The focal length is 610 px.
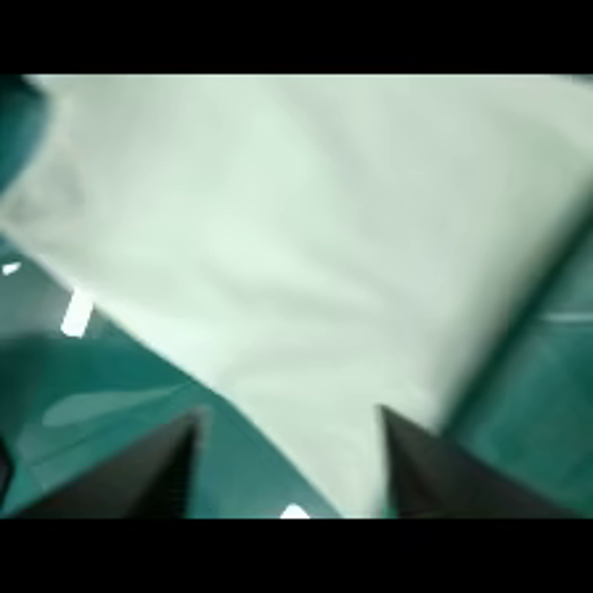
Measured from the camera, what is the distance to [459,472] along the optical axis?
0.12 metres

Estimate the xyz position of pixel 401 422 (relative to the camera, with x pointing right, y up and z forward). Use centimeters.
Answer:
(3.6, -2.3, 15.2)

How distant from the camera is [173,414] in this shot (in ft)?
1.01

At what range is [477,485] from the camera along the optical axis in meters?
0.12

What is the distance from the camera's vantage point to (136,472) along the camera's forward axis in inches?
4.91

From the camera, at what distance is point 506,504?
0.352 feet

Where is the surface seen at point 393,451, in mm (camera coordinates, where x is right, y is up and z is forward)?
(34, -31, 152)

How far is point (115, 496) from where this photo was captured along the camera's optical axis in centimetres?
11.4

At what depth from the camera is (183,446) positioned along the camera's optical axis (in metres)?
0.15

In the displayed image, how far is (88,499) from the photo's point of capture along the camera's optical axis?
0.11 meters

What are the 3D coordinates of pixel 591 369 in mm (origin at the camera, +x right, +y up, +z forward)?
(98, -12, 178)

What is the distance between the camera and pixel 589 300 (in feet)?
0.58
